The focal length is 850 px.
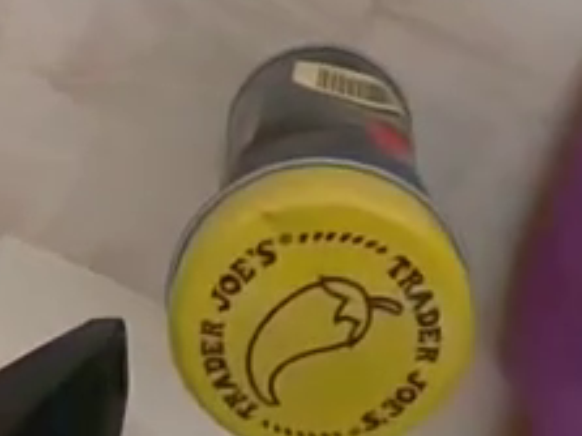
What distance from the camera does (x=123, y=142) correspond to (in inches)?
9.26

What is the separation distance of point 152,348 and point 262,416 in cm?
13.0

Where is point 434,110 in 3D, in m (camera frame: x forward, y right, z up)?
(0.228, 0.039, 0.029)

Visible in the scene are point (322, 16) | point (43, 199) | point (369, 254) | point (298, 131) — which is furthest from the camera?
point (43, 199)

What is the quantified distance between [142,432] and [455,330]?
0.168m

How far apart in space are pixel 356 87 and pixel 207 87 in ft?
0.165

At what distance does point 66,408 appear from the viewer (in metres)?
0.084

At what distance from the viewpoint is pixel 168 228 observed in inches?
9.64

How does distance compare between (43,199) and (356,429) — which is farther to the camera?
(43,199)

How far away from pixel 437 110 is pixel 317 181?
10.9 centimetres

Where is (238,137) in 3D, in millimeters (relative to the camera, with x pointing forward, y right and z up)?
(190, -12, 18)

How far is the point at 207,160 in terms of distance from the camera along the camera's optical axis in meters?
0.236

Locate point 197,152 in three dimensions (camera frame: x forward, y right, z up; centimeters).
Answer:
(23.5, -2.6, 1.8)

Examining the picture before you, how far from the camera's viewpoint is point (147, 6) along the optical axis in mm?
220

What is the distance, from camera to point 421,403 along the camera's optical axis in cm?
13.7

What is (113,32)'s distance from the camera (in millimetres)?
223

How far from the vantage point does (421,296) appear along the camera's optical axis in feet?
0.423

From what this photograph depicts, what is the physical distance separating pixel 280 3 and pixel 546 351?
0.385 feet

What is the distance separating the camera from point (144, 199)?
24.2 centimetres

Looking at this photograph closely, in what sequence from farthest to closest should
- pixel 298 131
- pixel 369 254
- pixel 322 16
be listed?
pixel 322 16
pixel 298 131
pixel 369 254

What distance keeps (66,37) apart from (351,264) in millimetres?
131

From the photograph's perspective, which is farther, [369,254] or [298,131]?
[298,131]
